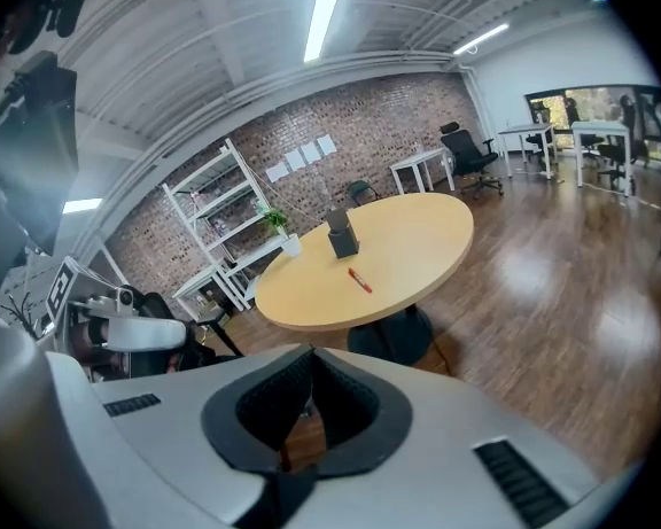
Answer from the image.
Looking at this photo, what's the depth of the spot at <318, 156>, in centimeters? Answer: 230.7cm
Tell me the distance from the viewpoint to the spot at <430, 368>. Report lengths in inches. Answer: 30.0in
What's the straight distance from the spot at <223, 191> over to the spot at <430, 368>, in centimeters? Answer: 292.5cm
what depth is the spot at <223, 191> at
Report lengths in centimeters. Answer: 209.6cm
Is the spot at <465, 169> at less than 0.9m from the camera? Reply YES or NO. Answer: NO
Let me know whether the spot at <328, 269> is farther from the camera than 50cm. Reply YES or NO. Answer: YES
